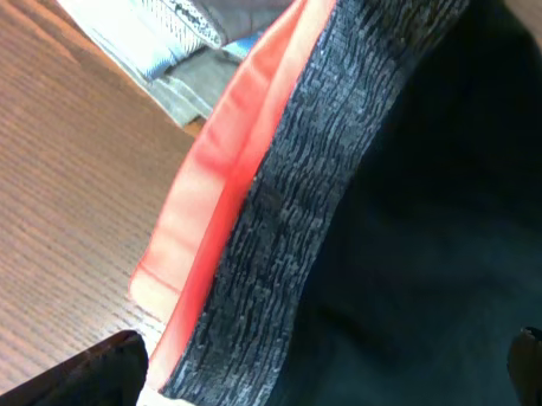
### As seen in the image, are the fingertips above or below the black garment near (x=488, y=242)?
below

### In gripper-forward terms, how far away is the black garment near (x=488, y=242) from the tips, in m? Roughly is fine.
0.10

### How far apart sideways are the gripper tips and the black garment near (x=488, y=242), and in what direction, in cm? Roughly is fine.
right by 8

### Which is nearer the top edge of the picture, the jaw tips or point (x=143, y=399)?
the jaw tips

